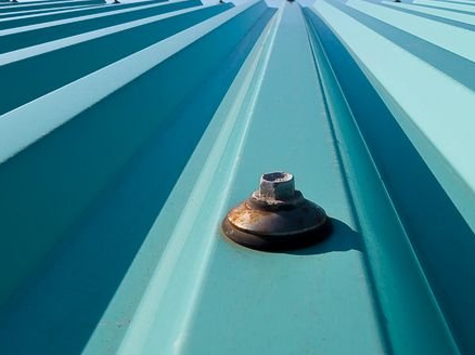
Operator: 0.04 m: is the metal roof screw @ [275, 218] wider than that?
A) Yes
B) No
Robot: B
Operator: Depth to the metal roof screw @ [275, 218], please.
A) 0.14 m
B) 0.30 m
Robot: A
